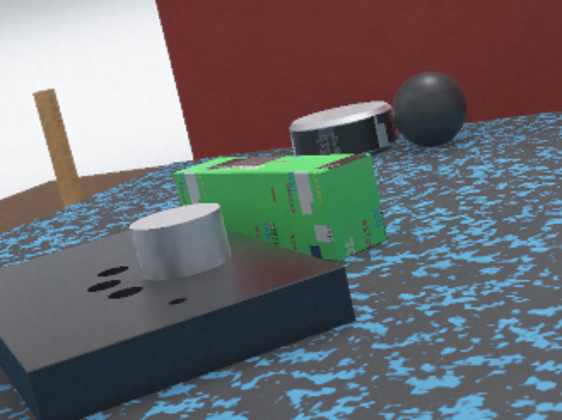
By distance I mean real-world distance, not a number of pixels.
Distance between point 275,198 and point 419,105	25 cm
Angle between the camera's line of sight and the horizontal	11°
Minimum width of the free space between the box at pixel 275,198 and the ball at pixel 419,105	19 cm
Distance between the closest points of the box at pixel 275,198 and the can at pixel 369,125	18 cm
